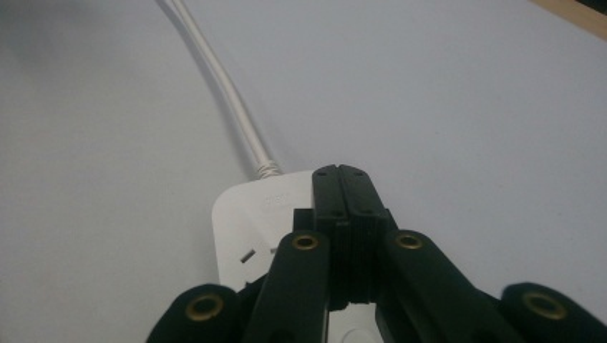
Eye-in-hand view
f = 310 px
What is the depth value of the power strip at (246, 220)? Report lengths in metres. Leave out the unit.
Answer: 0.153
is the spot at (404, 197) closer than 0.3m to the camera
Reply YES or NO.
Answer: YES.
